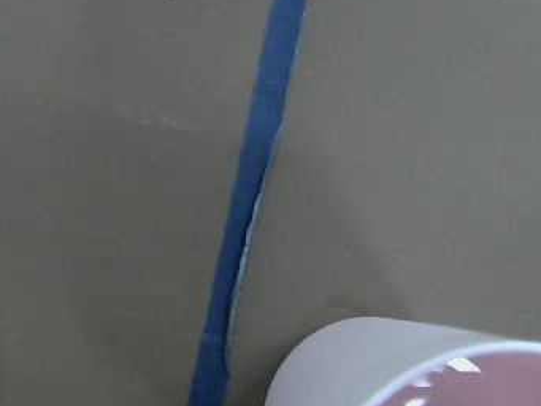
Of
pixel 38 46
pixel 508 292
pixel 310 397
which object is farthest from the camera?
pixel 508 292

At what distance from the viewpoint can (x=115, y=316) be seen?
200 millimetres

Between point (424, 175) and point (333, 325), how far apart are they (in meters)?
0.051

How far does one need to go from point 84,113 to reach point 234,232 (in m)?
0.052

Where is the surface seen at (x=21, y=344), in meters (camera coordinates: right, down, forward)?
(-0.066, 0.038, 0.196)

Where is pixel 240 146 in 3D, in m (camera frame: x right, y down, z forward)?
(-0.008, -0.016, 0.206)

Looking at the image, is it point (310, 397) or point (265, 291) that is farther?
point (265, 291)

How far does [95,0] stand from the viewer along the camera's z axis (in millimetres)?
197

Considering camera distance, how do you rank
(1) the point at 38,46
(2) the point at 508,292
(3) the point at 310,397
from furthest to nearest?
(2) the point at 508,292
(1) the point at 38,46
(3) the point at 310,397

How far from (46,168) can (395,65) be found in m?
0.103

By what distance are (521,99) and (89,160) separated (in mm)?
127

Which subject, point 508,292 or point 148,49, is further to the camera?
point 508,292

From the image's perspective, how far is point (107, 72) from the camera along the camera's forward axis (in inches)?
7.82

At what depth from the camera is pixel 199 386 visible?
0.205 meters

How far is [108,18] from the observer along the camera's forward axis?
0.198 m

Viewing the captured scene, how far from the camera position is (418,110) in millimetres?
215

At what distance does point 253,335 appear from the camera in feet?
0.680

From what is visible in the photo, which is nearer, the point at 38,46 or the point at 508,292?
the point at 38,46

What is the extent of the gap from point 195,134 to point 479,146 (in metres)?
0.083

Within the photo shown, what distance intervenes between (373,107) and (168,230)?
0.224 ft

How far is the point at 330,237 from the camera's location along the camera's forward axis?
21.1cm

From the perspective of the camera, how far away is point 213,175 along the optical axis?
204 mm

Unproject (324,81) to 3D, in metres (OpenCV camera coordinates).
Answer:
(0.015, -0.035, 0.210)
